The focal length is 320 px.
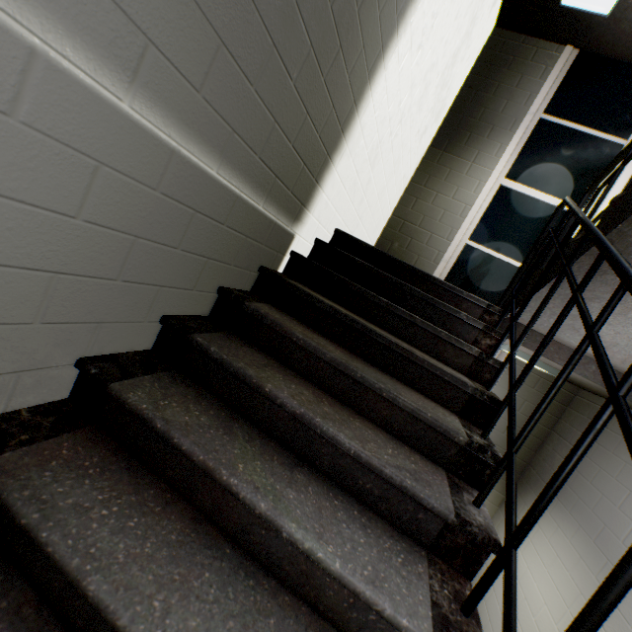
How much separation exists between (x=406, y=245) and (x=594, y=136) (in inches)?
100

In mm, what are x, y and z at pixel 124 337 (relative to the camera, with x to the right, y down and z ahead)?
(-756, 84, 1250)

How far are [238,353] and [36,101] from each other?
3.25 feet

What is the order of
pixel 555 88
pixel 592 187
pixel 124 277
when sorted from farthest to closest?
pixel 555 88, pixel 592 187, pixel 124 277

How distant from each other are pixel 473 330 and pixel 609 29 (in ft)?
13.2

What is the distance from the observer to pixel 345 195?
99.1 inches

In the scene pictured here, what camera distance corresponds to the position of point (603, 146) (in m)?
3.84

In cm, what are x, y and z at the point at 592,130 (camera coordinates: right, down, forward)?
(337, -226, 386)

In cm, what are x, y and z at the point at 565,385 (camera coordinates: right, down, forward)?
(298, 83, 377)

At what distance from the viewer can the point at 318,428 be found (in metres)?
1.17

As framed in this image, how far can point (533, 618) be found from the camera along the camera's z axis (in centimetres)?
264

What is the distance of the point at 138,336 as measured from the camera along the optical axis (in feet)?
4.31

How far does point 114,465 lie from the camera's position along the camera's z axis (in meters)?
0.99

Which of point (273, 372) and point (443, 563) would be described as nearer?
point (443, 563)

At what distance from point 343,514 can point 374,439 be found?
0.31 m

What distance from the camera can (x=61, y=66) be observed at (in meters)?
0.69

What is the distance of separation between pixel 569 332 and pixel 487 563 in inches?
121

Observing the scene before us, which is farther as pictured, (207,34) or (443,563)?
(443,563)

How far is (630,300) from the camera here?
1.70 metres

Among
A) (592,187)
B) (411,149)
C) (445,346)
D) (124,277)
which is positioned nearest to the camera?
(124,277)

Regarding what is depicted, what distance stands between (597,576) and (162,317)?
3.49 m

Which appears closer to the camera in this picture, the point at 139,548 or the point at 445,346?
the point at 139,548

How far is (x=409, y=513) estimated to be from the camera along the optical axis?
3.63 feet
